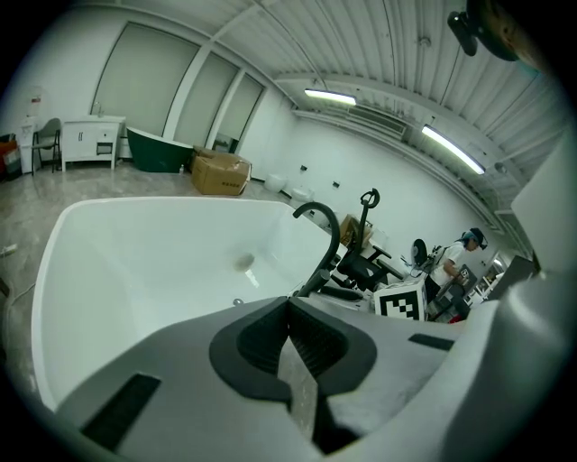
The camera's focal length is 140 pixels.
Input: From the camera, how far is the cardboard box located at <222, 174>? I need it in metres. It may not be in the frame, in which case answer "null".
Output: Roughly 1.91 m
Input: Of point <184, 281> and point <339, 115>, which sits deeper in the scene?
Output: Point <339, 115>
Input: Distance from camera to point <169, 164>: does it exceed 0.89 m?
Output: Yep
